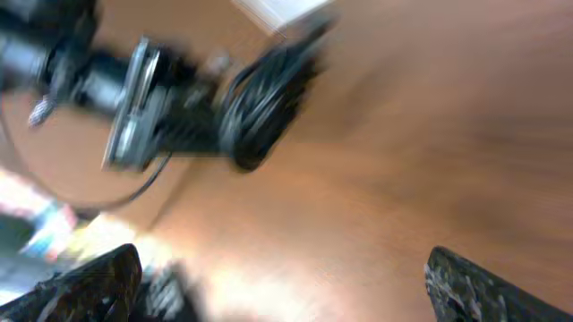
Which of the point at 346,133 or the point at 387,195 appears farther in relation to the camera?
the point at 346,133

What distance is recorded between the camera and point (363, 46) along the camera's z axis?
17.94 inches

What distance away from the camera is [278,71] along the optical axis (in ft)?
0.621

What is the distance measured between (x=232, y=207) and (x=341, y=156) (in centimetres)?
24.6

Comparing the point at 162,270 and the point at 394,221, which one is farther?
the point at 162,270

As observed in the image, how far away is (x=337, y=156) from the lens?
37.1 centimetres

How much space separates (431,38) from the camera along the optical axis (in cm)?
34.7

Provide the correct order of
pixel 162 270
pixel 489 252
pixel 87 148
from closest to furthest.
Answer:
1. pixel 489 252
2. pixel 162 270
3. pixel 87 148

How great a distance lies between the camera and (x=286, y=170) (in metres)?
0.447

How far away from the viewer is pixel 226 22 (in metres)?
0.901

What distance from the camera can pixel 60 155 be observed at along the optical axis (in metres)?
0.754

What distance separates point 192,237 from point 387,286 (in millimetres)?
445

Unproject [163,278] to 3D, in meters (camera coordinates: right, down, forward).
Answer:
(-0.232, 0.229, 0.557)

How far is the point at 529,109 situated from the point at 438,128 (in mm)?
70

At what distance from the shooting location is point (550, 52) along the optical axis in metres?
0.233

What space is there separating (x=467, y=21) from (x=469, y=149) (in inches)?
6.66

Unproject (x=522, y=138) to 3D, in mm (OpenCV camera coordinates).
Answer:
(180, -16, 217)

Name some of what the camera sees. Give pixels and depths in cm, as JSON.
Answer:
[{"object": "coil", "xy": [264, 102], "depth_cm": 19.0}]
